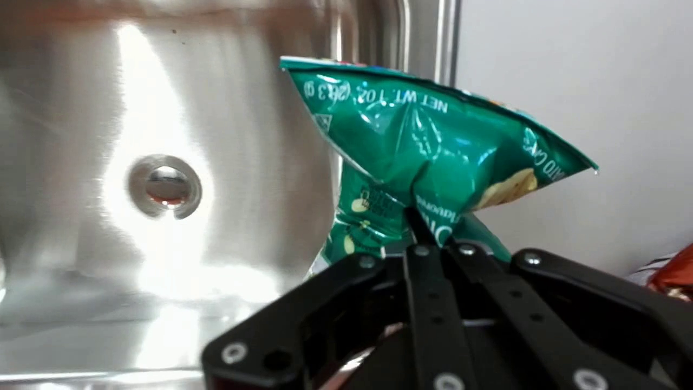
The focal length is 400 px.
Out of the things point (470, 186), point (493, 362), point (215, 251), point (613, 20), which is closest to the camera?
point (493, 362)

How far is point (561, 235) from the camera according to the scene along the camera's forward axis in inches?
11.61

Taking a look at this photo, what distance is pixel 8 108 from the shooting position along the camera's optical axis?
30.7 centimetres

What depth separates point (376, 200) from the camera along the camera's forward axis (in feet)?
0.505

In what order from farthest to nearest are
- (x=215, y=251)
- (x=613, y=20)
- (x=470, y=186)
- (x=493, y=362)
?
(x=215, y=251), (x=613, y=20), (x=470, y=186), (x=493, y=362)

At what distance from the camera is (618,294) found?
0.337 feet

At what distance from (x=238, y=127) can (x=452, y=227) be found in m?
0.215

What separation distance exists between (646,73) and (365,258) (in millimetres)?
250

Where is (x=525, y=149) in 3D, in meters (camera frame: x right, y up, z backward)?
(0.059, 0.016, -0.133)

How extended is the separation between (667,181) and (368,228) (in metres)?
0.252

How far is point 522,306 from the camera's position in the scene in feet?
0.305

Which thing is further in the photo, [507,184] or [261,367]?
[507,184]

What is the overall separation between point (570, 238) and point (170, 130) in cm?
31.4

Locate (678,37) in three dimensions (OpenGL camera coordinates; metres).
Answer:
(0.207, 0.100, -0.250)

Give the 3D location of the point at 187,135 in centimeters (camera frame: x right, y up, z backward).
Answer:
(-12.5, 4.7, -30.7)

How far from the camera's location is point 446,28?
240mm

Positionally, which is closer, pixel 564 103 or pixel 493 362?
pixel 493 362

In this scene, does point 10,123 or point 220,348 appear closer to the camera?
point 220,348

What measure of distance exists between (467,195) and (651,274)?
0.266m

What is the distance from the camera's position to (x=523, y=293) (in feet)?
0.322

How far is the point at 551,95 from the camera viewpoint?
0.261 meters

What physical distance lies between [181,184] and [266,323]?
25.7cm

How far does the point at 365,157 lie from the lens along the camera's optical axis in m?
0.139
